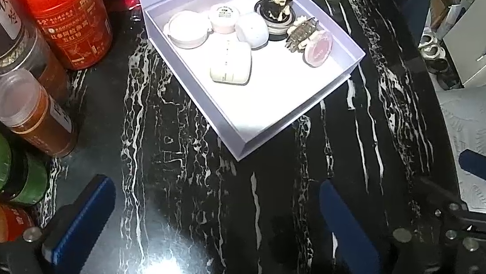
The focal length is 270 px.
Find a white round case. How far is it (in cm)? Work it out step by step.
Location: (253, 30)
Edge pixels: (244, 13), (259, 48)
Apparent size = √((259 − 244)² + (48 − 13)²) = 38 px
True size ≈ 5.0 cm
Distance = focal length × true size ÷ apparent size = 270 × 5.0 ÷ 38 = 35.5 cm
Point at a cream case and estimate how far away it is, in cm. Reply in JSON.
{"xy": [230, 63], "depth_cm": 31.2}
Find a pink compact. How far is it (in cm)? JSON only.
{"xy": [319, 47], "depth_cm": 34.7}
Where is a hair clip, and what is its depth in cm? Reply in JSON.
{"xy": [301, 31], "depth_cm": 35.2}
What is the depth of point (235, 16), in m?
0.375
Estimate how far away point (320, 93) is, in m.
0.314
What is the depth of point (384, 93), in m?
0.365
